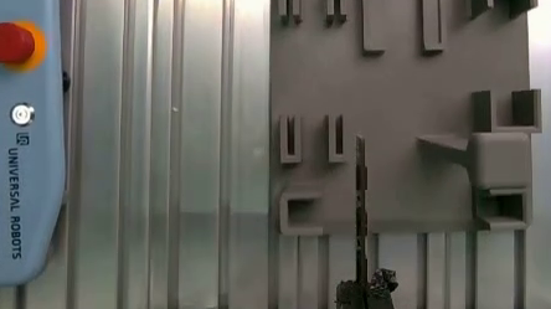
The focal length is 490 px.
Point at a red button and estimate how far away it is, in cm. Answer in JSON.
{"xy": [8, 41], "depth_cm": 33.2}
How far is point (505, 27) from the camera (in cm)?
39.5
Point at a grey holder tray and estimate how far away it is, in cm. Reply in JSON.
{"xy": [400, 53], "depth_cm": 39.1}
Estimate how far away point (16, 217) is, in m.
0.35
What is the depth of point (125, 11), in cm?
39.4
